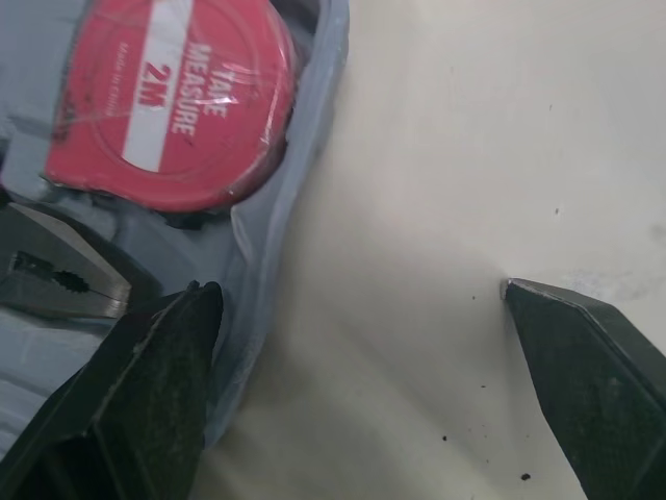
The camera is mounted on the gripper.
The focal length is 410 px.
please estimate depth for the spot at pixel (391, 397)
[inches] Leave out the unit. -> 4.1
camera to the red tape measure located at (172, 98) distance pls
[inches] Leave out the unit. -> 3.3
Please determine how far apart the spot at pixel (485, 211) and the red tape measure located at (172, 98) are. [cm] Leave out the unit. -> 7.9
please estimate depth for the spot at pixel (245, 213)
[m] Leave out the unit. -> 0.083
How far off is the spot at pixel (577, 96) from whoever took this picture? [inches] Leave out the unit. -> 4.1
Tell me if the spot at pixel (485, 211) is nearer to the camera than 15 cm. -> Yep.
